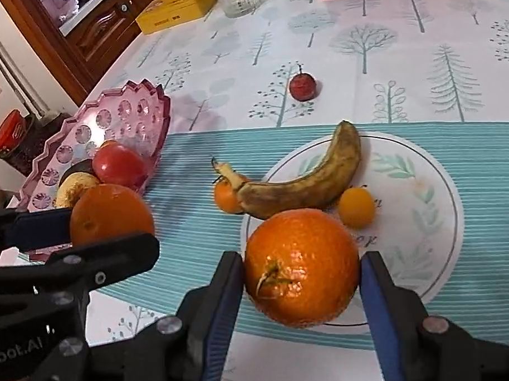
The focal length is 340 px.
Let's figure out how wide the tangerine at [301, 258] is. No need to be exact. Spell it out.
Four centimetres

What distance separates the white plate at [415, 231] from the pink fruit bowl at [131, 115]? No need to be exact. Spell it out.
Thirty-nine centimetres

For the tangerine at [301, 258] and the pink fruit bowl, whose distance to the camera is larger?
The pink fruit bowl

